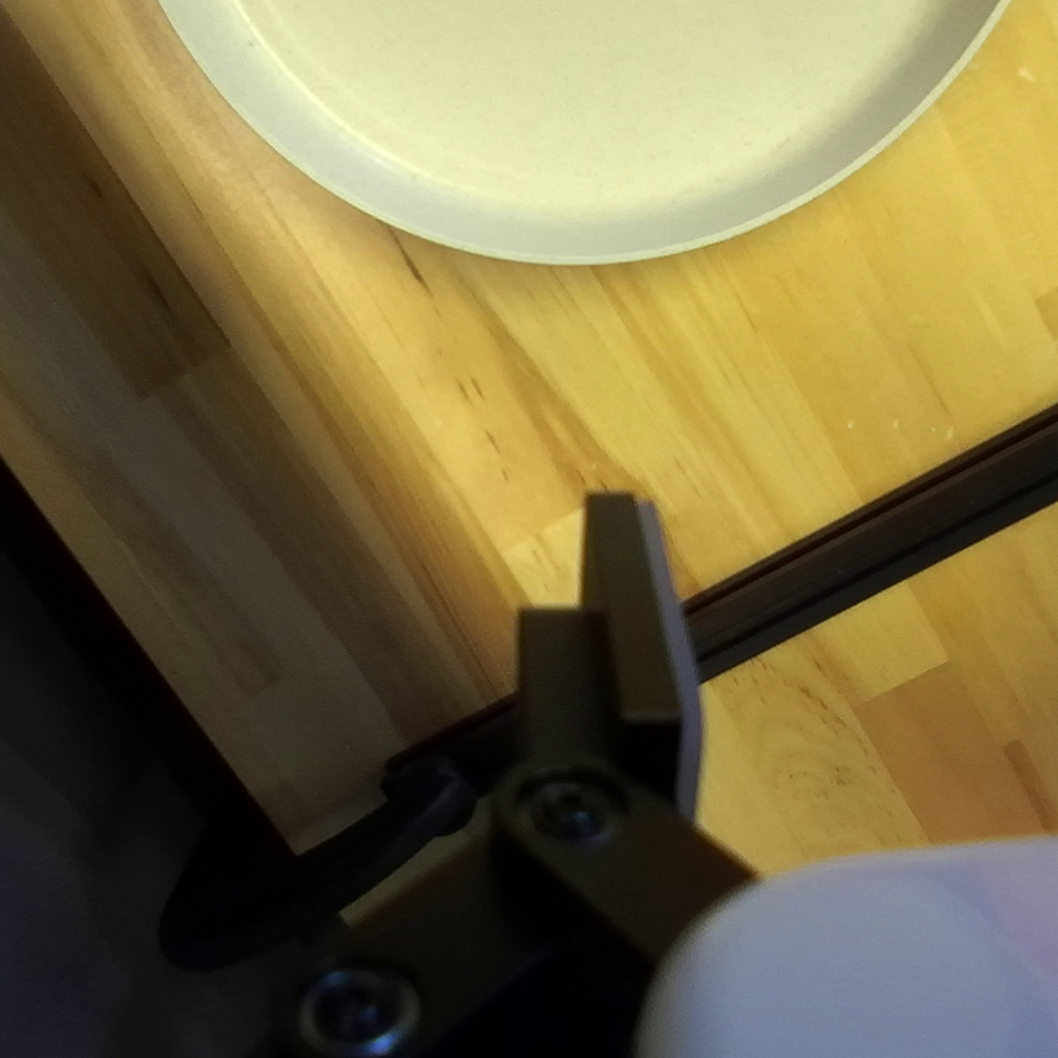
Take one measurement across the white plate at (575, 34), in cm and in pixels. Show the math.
Actual span ≈ 21.2 cm
Edges: (185, 42), (977, 42)
Span in the image = 977 − 185 = 792 px
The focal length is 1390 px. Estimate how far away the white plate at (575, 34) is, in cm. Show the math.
Distance = focal length × actual span / span in the image = 1390 × 21.2 / 792 = 37.2 cm
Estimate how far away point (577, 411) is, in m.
0.422
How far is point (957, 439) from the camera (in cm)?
41.8
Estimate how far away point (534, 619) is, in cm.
13.4
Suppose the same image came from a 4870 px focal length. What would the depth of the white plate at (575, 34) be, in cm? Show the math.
Distance = focal length × actual span / span in the image = 4870 × 21.2 / 792 = 130.4 cm
